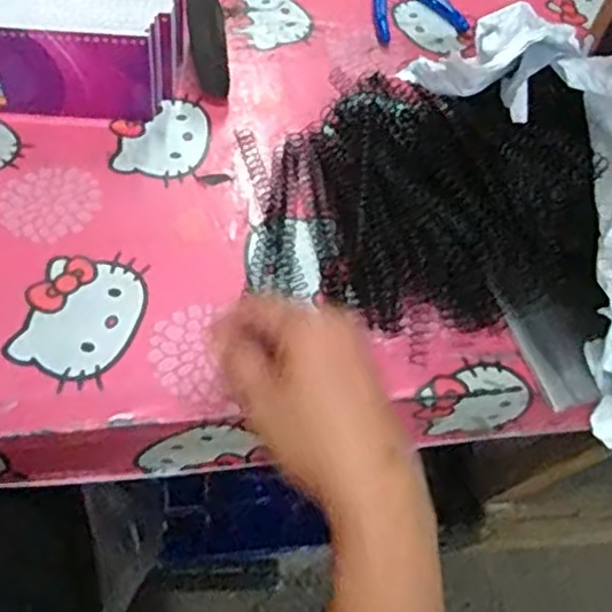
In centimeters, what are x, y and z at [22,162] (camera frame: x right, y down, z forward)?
(-20.4, -10.5, 50.8)

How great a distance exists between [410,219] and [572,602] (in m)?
0.966

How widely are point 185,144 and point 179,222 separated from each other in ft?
0.229

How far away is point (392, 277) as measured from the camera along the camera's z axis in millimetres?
482

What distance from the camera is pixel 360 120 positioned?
50.7 cm

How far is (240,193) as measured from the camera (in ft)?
1.687

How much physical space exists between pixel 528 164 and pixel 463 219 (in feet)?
0.183

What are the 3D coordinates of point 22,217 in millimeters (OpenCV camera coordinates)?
(-193, -63, 489)

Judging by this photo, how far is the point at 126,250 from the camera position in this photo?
0.486 meters

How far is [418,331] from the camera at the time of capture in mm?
475

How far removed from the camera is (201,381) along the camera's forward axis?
451 mm

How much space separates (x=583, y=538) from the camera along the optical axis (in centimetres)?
108.3

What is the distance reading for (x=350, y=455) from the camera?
0.316 meters

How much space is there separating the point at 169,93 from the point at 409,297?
244mm

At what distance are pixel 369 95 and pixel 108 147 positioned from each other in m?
0.198

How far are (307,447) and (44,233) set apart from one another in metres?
0.263

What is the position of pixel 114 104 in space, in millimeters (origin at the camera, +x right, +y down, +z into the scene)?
(-146, -153, 528)

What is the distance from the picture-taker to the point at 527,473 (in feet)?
3.175
